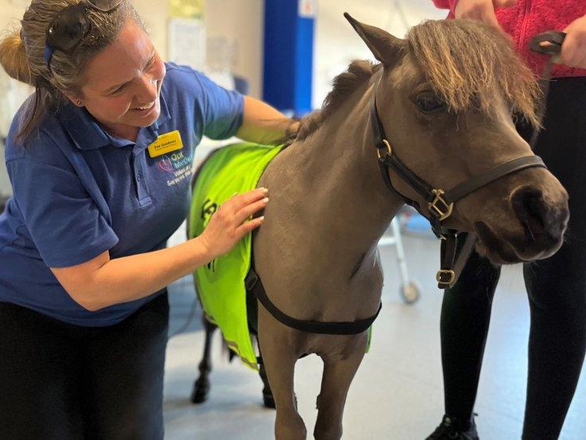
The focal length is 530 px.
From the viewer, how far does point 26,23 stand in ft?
2.94

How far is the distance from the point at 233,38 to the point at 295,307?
388 centimetres

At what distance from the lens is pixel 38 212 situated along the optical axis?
3.07 ft

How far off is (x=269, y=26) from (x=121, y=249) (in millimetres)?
3802

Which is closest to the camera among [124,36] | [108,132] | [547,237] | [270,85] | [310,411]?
[547,237]

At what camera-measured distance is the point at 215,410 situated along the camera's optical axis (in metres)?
1.67

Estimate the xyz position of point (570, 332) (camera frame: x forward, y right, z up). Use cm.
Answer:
(103, 51, -21)

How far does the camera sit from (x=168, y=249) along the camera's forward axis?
1010 mm

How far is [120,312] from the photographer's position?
123 centimetres

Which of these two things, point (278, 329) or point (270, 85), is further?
point (270, 85)

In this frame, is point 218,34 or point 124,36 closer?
point 124,36

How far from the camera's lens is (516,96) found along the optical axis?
71 centimetres

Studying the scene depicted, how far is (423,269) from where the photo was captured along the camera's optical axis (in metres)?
3.36

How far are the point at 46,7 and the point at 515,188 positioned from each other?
778 mm

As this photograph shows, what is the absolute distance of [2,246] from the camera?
116 cm

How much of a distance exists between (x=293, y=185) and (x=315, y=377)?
3.53 feet

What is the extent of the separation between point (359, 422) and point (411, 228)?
10.3 ft

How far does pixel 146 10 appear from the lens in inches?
153

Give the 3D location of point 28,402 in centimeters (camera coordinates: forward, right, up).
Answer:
(109, -56, -38)

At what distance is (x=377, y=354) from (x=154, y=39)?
9.76 ft

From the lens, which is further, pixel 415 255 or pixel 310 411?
pixel 415 255

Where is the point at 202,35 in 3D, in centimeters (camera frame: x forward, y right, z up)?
(419, -71, 145)

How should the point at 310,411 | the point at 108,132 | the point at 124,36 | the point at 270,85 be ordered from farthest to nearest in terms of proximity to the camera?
1. the point at 270,85
2. the point at 310,411
3. the point at 108,132
4. the point at 124,36
